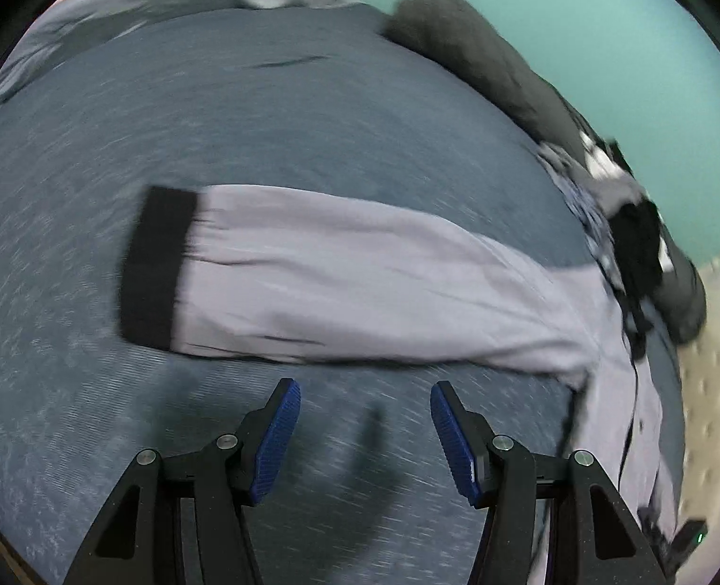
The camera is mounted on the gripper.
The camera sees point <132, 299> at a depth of 11.8 cm.
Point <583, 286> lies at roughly 31.1 cm from the camera.
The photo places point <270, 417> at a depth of 8.7 cm.
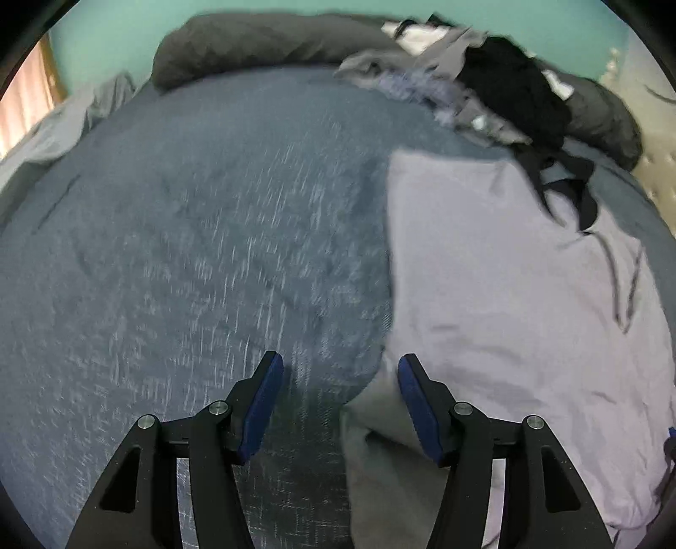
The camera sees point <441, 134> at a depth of 28.5 cm.
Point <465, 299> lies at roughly 14.7 cm from the camera.
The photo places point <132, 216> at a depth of 18.1 cm.
